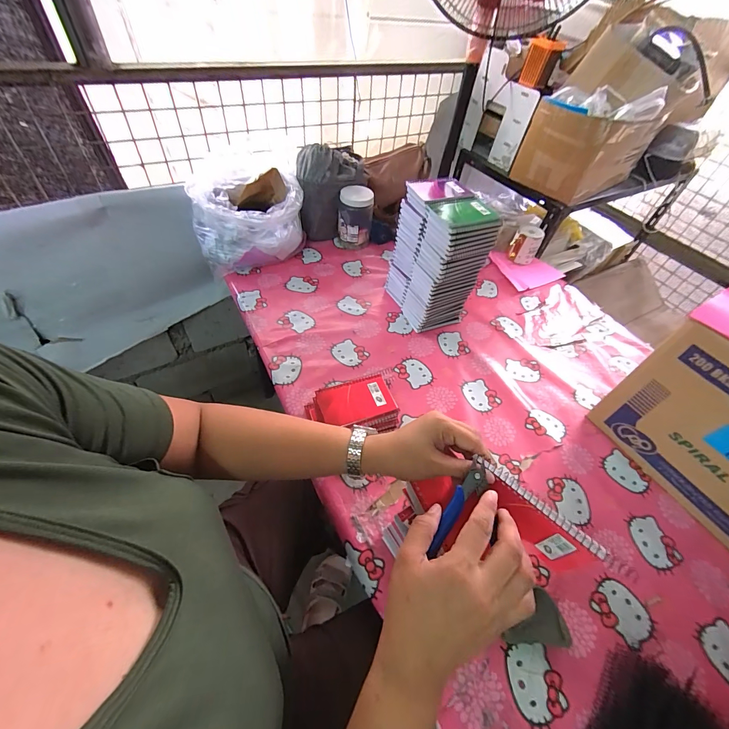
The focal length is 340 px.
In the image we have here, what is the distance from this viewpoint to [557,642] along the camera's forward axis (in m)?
0.463

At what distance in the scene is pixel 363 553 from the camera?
533 millimetres

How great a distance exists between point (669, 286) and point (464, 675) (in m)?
1.818

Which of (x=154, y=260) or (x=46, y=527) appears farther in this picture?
(x=154, y=260)

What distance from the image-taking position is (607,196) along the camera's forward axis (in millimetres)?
1109

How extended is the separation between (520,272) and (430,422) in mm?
883

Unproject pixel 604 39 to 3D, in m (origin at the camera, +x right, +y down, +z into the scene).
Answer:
(0.610, -0.828, 0.876)

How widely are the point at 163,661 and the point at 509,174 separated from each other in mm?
1333

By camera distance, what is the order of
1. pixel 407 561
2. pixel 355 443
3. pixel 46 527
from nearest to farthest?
pixel 46 527 < pixel 407 561 < pixel 355 443

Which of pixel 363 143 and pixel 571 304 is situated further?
pixel 363 143

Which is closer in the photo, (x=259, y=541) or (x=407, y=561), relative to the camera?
(x=407, y=561)

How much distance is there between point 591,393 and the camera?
773 mm

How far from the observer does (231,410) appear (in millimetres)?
408

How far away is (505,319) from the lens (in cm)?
92.0

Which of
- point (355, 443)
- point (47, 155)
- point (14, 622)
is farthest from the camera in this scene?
point (47, 155)

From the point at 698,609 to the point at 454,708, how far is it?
41.0cm

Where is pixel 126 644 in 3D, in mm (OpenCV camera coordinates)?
(-142, 167, 205)

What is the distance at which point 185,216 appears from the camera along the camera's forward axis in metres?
0.920

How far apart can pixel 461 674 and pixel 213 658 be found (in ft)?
1.263

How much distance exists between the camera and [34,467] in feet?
0.687

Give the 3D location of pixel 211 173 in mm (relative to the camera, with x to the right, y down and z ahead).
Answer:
(-407, -508, 917)

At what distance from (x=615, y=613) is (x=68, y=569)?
2.217ft

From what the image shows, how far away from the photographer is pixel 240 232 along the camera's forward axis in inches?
35.77
